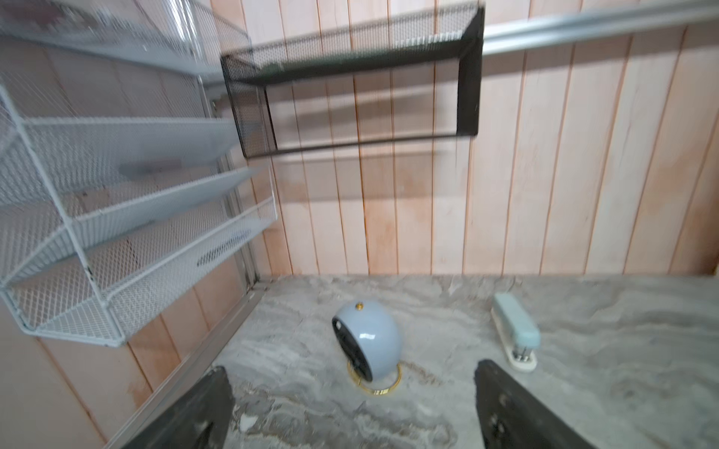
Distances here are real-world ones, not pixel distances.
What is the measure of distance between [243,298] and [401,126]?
0.448m

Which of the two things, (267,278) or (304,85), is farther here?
(267,278)

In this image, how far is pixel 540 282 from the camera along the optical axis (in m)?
0.443

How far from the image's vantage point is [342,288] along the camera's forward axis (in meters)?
0.493

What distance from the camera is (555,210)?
0.443 meters

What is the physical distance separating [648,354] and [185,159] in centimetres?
69.3

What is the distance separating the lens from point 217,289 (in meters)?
0.508

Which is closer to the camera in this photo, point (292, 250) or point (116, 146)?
point (116, 146)

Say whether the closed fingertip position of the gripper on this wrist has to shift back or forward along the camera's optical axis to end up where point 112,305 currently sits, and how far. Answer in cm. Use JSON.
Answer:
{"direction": "forward", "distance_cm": 12.0}

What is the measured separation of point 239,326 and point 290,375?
0.506 feet

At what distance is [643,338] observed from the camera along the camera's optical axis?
320mm

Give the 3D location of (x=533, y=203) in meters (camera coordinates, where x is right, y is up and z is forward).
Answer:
(0.320, 0.044, 0.446)

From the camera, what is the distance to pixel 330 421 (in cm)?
27.4

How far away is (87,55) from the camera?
0.299 metres

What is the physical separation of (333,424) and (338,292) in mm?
230

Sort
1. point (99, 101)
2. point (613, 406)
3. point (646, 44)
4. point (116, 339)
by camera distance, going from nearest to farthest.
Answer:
point (116, 339), point (613, 406), point (99, 101), point (646, 44)

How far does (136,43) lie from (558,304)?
0.679m

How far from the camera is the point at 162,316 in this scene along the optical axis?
0.405 metres

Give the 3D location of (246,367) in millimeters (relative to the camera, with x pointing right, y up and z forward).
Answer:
(-149, -180, 351)

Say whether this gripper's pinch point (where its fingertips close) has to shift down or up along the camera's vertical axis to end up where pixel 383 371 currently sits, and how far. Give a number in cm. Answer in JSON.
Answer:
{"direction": "down", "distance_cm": 9.0}

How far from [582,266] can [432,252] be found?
0.868 feet

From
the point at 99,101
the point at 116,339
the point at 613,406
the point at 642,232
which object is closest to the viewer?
the point at 116,339

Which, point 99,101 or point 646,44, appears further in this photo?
point 646,44

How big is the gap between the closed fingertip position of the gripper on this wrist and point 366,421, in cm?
22.6

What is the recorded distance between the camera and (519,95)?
403mm

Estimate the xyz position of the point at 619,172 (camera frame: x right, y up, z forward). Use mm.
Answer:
(430, 87, 406)

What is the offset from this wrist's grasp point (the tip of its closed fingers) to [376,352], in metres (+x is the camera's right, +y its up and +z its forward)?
(0.025, -0.069, 0.165)
